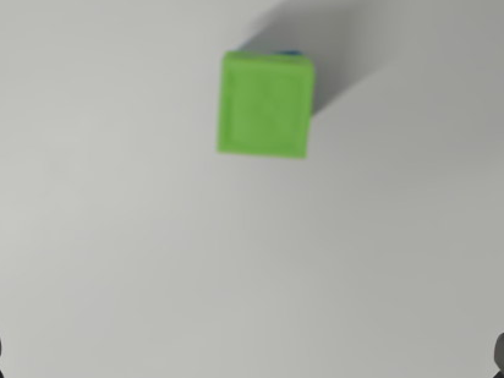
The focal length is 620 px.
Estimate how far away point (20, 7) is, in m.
0.442
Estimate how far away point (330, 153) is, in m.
0.472
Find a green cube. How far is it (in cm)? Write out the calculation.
Position in the image: (266, 88)
Edge pixels: (220, 100), (310, 107)
Span in pixels = √((310 − 220)² + (107 − 100)²) = 90 px
True span ≈ 5.3 cm
Distance from the camera = focal length × true span ÷ span in pixels = 620 × 5.3 ÷ 90 = 36.5 cm
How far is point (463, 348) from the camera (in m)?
0.520
